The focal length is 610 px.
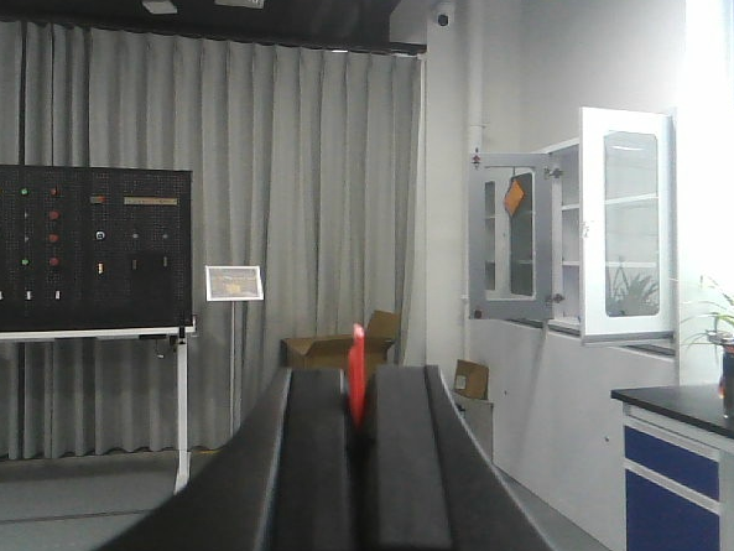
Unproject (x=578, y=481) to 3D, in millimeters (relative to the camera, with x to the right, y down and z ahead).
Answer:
(926, 899, 2750)

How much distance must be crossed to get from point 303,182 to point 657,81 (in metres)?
2.013

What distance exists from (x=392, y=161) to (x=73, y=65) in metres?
1.950

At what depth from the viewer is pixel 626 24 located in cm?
303.4

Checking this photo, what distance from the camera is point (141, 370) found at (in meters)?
3.507

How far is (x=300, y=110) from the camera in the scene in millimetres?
3770

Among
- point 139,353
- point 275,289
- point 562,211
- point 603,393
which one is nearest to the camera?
point 603,393

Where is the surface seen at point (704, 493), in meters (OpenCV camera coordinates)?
(0.918, 0.591, 1.714)

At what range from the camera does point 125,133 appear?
3.490m

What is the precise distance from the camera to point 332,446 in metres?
0.089

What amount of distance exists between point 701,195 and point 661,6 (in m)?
1.172

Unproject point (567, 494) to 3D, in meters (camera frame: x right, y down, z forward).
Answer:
(0.903, 0.987, 2.834)

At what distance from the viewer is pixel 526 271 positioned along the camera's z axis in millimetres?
2960

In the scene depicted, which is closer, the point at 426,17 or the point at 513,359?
the point at 513,359

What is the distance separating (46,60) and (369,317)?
2395mm

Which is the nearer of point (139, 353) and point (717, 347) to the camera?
point (717, 347)

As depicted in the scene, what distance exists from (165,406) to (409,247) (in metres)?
1.750

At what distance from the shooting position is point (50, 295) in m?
2.812

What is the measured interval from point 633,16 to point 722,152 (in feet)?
3.846

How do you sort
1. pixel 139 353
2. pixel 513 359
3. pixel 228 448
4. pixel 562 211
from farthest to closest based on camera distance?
pixel 139 353 → pixel 513 359 → pixel 562 211 → pixel 228 448

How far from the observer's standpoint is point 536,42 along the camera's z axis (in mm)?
3841

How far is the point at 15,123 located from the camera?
3350 mm
